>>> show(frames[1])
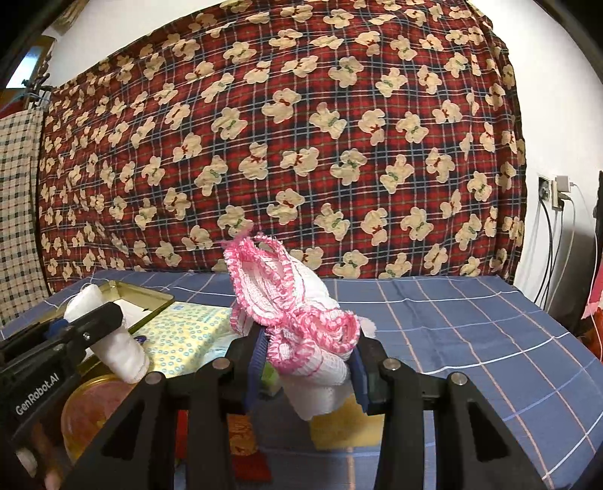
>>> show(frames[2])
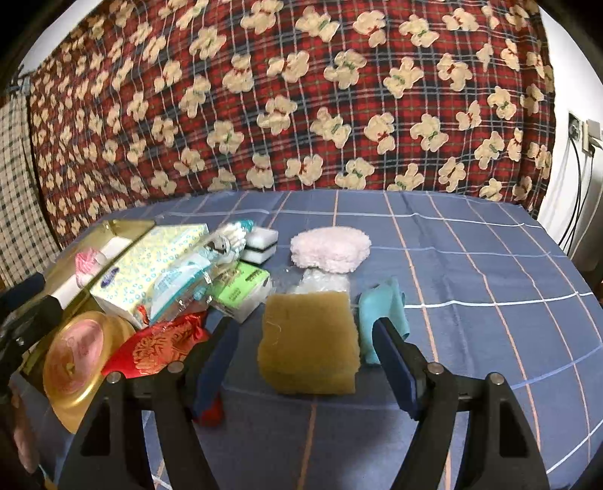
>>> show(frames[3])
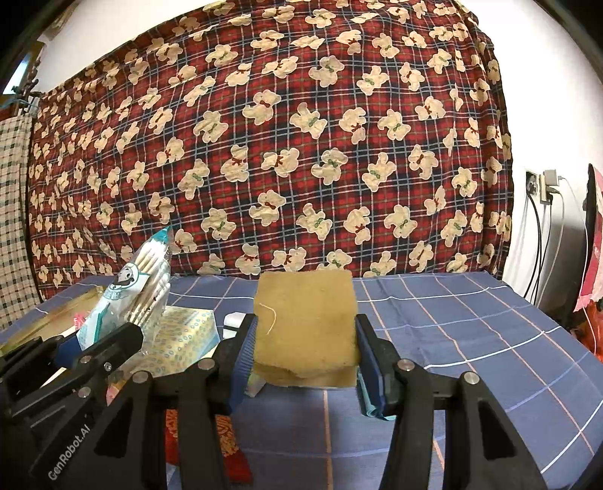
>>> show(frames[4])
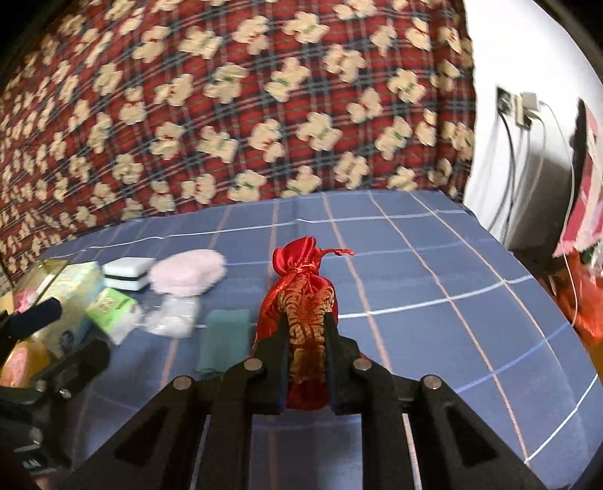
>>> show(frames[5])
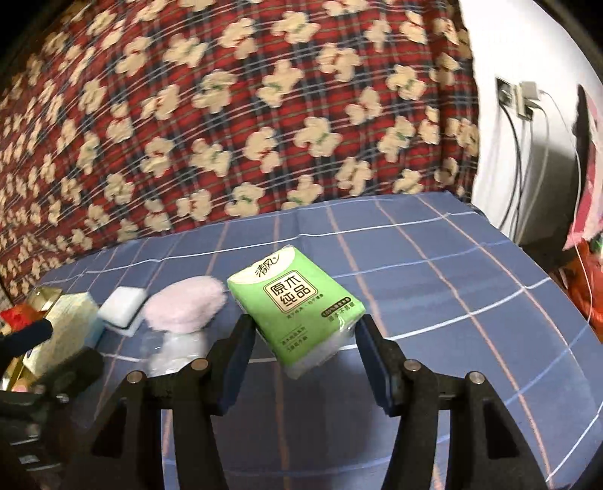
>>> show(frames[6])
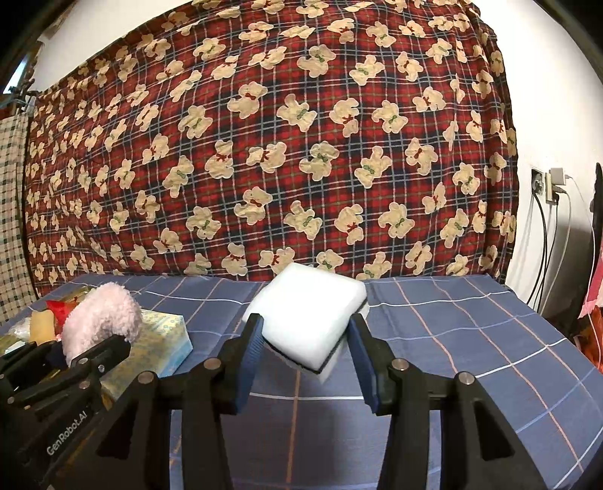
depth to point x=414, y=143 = 38 centimetres
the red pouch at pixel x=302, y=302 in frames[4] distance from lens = 12 centimetres
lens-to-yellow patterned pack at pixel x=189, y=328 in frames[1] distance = 21 centimetres
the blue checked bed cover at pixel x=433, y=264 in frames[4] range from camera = 25 centimetres
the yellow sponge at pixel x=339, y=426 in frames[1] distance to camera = 13 centimetres
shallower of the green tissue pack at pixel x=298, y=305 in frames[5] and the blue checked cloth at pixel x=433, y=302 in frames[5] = The green tissue pack
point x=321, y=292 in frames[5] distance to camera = 12 centimetres
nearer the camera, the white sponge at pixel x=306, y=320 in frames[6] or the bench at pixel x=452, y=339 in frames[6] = The white sponge
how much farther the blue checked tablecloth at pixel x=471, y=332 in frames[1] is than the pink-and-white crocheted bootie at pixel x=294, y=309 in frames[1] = 16 centimetres
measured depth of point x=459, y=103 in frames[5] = 28 centimetres
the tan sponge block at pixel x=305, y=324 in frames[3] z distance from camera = 11 centimetres
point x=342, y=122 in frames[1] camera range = 40 centimetres
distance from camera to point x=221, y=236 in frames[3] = 47 centimetres
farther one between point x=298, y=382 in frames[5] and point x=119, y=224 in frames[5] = Point x=119, y=224 in frames[5]
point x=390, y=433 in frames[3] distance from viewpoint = 15 centimetres
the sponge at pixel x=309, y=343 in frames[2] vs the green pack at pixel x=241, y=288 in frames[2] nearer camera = The sponge
